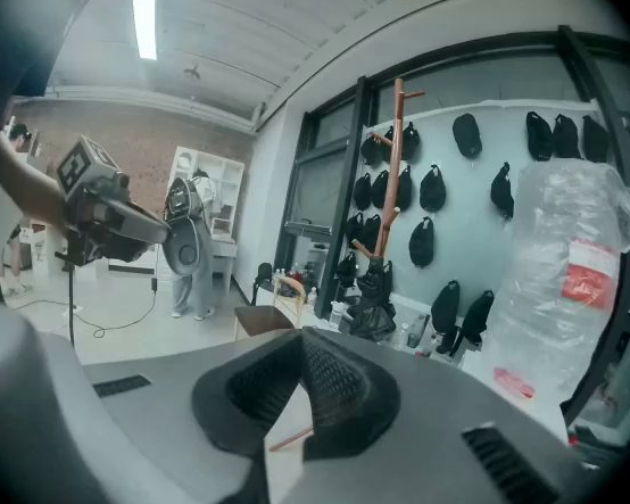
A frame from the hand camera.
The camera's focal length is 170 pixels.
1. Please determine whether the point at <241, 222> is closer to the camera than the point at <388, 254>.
No.
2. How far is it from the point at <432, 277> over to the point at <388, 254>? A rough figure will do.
0.3 m.
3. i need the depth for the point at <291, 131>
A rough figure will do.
1.9 m.
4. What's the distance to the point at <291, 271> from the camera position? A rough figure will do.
1.9 m.
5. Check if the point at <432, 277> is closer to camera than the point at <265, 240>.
Yes.
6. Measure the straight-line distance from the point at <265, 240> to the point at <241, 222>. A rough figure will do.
0.9 m.
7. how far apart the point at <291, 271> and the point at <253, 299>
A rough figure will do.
0.5 m.
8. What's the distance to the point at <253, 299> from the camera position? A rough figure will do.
1.8 m.
